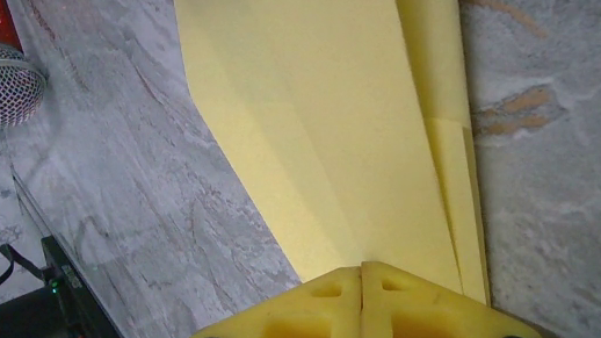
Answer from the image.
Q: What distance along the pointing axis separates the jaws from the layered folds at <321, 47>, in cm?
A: 1.5 cm
